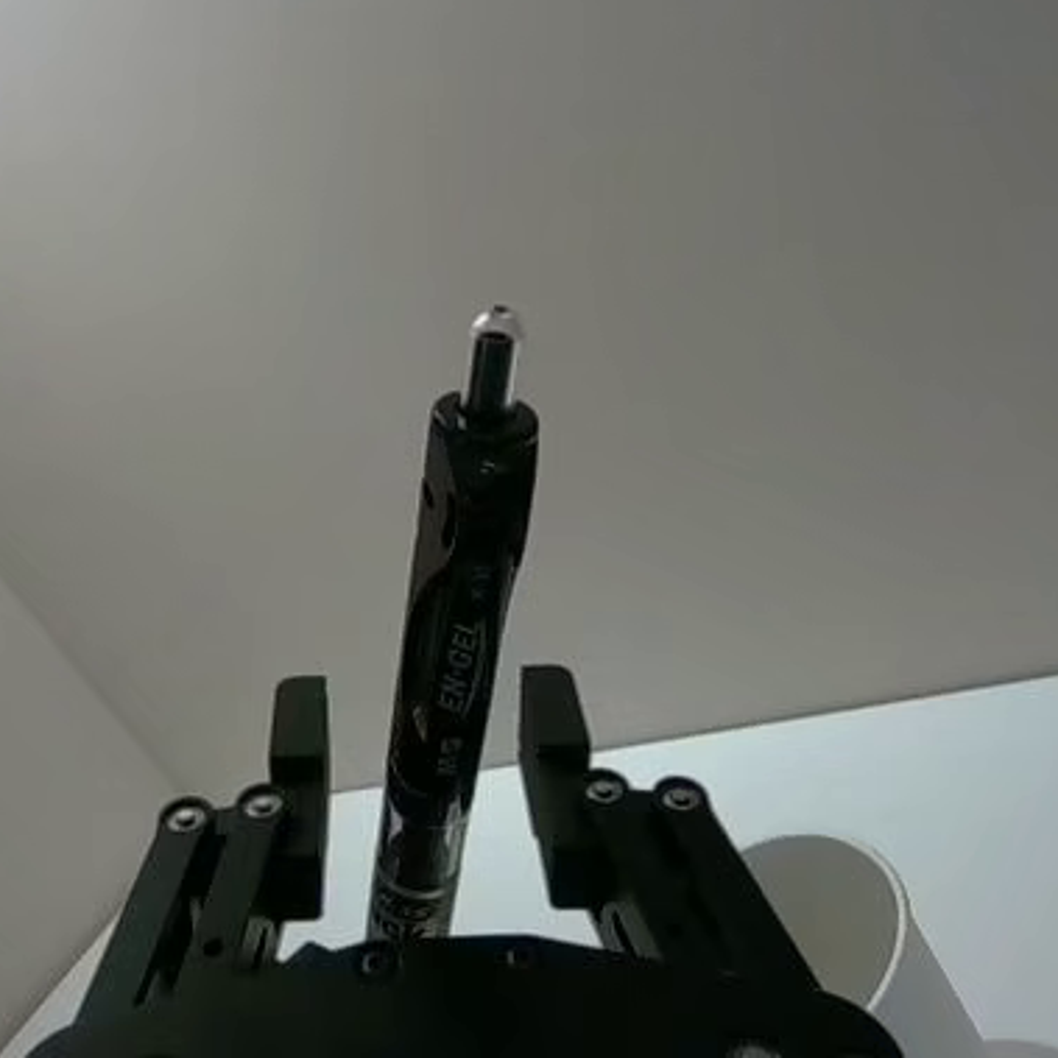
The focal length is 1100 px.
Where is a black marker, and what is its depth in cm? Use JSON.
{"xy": [475, 498], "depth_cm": 12.6}
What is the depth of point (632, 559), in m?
0.586
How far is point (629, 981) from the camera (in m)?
0.104
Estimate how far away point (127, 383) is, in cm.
71.8
